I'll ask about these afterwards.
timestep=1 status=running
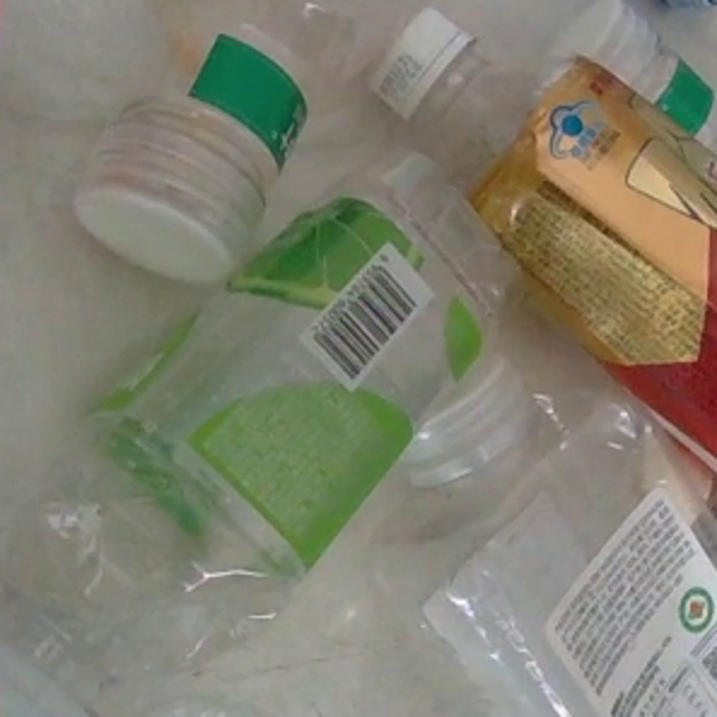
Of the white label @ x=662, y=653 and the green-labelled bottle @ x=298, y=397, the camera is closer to the green-labelled bottle.
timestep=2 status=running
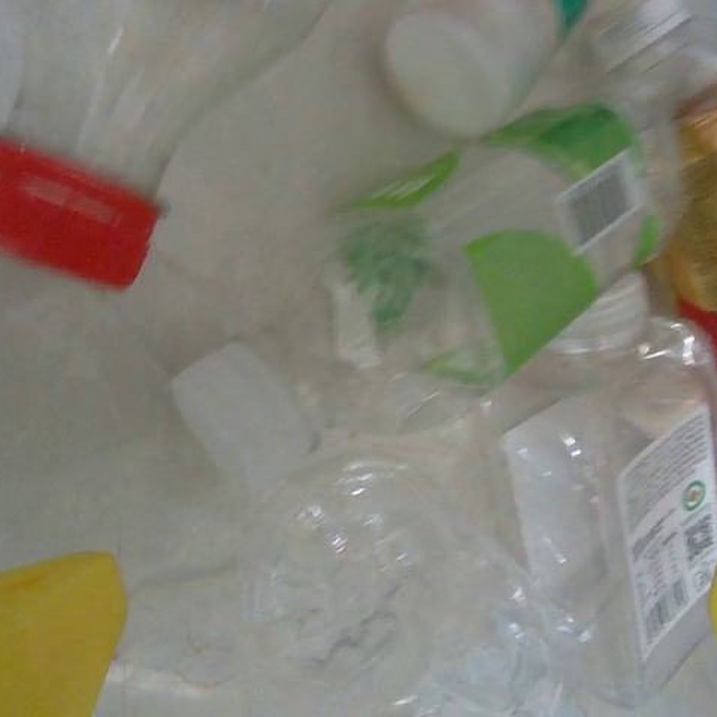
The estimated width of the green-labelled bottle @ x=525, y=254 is 0.057 m.
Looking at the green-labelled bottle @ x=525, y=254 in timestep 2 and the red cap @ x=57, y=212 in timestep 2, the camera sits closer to the red cap.
